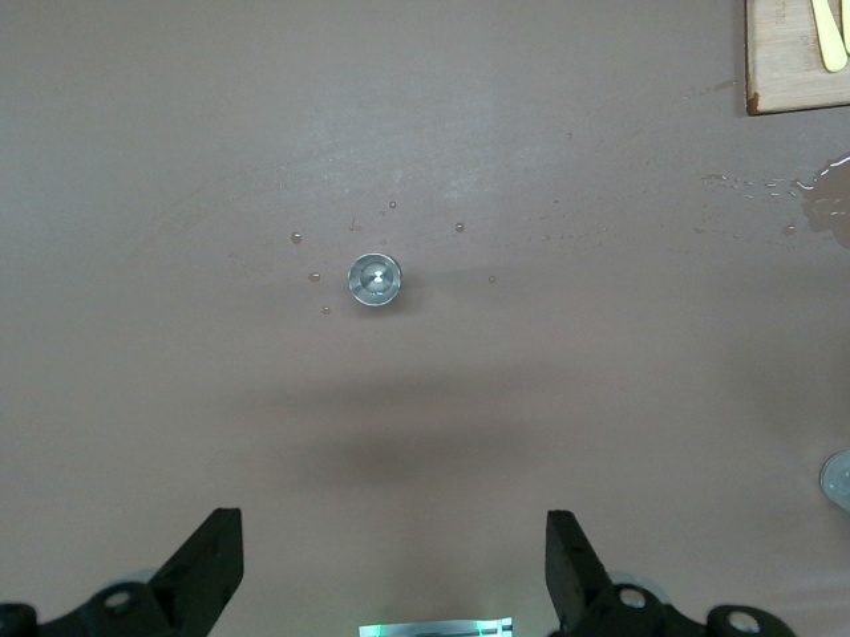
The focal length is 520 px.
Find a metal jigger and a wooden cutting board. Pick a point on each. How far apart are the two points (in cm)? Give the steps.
Metal jigger: pixel (375, 278), depth ≈ 57.8 cm
Wooden cutting board: pixel (792, 65), depth ≈ 53.9 cm
Gap in the image plane ≈ 49.6 cm
Depth gap = 57.8 - 53.9 = 3.9 cm
Straight-line distance = √(gap in the image plane² + depth gap²) = √(49.6² + 3.9²) = 49.8 cm
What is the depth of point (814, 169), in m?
0.573
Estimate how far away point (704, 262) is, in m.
0.588
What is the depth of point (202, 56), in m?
0.542
